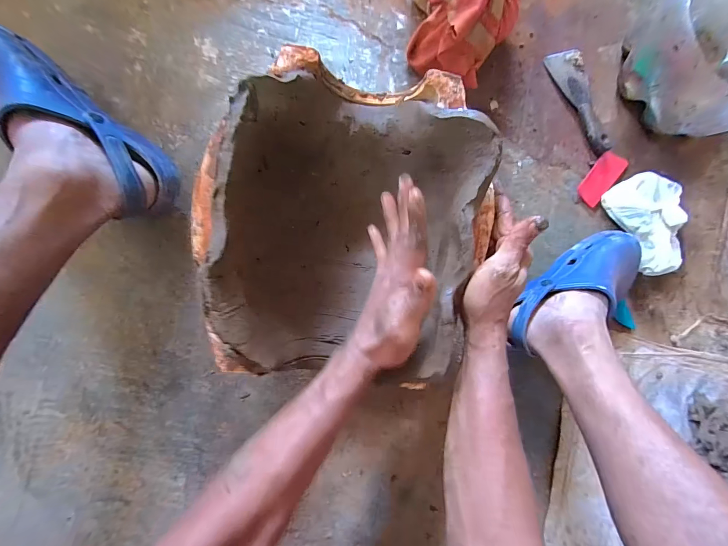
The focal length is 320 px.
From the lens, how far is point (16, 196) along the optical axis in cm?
29.7

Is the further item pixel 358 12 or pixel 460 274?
pixel 358 12

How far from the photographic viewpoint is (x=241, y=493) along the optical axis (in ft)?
0.878

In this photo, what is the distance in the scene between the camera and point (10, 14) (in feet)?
1.388

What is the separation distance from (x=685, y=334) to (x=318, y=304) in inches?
25.32

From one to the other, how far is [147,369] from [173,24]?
0.486 meters

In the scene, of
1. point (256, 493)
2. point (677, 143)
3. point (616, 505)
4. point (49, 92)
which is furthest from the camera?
point (677, 143)

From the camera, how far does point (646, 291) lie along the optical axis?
55.6 centimetres

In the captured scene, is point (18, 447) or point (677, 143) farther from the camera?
point (677, 143)

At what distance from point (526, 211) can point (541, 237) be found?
49mm

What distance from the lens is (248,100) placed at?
0.305 metres

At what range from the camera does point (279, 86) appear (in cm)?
31.1

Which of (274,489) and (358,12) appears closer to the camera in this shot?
(274,489)

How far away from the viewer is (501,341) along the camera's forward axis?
32.9cm

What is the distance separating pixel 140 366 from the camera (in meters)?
0.428

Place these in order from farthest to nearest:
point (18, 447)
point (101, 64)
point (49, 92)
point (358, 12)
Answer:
point (358, 12) → point (101, 64) → point (18, 447) → point (49, 92)

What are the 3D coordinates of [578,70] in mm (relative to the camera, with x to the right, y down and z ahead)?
(367, -347, 555)

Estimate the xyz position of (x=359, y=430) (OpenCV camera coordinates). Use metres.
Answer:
(-0.006, 0.228, 0.468)

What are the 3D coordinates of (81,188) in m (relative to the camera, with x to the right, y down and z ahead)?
(-0.287, -0.086, 0.330)

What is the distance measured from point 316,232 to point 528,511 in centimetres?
37.2

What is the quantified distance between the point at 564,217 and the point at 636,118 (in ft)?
0.718

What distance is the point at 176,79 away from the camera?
0.458 m

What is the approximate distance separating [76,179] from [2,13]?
0.318 m
